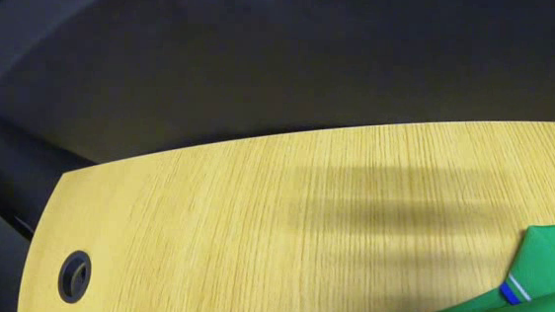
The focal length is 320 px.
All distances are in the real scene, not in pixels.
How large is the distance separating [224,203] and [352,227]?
96 mm

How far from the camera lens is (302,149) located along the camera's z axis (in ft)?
0.765

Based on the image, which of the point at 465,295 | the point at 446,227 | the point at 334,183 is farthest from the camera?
the point at 334,183

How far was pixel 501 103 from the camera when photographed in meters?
0.183

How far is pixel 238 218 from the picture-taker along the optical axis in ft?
0.700

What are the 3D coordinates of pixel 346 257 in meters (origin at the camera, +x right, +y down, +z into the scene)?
(0.037, 0.066, 0.169)

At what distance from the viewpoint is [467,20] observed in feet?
0.462

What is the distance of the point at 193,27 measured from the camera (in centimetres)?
17.7

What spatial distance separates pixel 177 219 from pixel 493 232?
222mm

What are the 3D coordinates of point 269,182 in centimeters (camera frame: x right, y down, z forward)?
(-0.6, 2.0, 22.5)

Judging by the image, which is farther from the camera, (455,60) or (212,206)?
(212,206)

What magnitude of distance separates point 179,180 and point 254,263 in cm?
11.3

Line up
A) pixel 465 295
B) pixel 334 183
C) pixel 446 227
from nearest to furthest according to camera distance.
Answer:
pixel 465 295, pixel 446 227, pixel 334 183

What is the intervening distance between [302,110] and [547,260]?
19.4cm

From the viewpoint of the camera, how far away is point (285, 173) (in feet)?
0.737

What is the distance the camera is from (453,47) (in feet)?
0.522

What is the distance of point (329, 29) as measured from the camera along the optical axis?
0.166 meters

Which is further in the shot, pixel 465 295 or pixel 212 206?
pixel 212 206

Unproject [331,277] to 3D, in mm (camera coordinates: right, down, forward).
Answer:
(27, 77, 164)

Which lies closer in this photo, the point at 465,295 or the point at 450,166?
the point at 465,295

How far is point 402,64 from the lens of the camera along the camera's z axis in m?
0.178

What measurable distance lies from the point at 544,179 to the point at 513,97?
72 mm

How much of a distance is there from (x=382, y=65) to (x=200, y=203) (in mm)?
166
